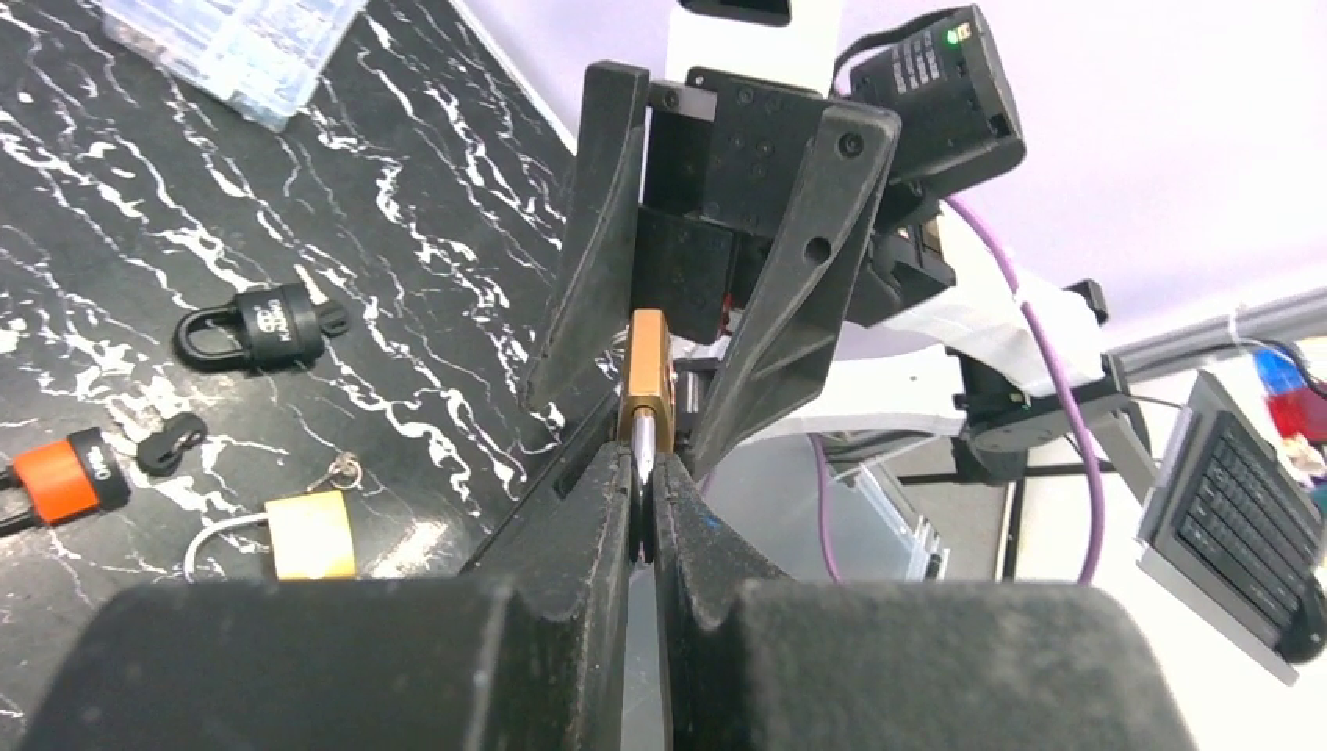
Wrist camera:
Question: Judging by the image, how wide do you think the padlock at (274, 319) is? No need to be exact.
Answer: 6cm

